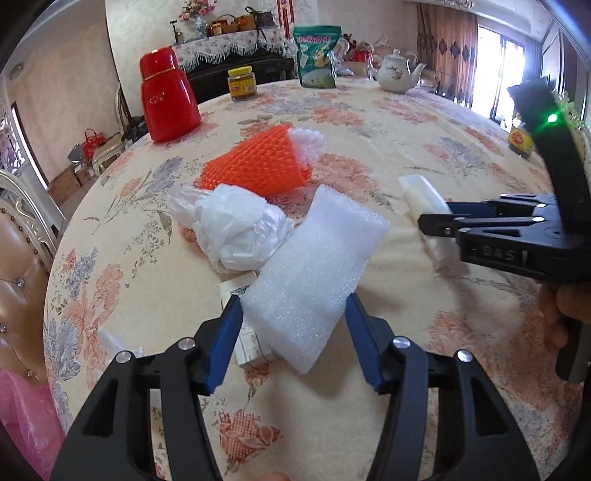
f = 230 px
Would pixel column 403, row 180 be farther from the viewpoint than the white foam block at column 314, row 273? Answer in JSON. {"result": true}
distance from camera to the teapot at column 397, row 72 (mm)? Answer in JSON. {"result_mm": 547}
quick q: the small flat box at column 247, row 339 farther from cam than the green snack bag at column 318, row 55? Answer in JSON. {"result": false}
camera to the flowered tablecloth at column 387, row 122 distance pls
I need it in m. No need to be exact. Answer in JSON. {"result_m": 0.41}
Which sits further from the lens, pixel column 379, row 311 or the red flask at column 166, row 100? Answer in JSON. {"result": "red flask at column 166, row 100"}
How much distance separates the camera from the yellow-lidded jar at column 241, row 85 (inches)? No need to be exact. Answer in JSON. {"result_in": 22}
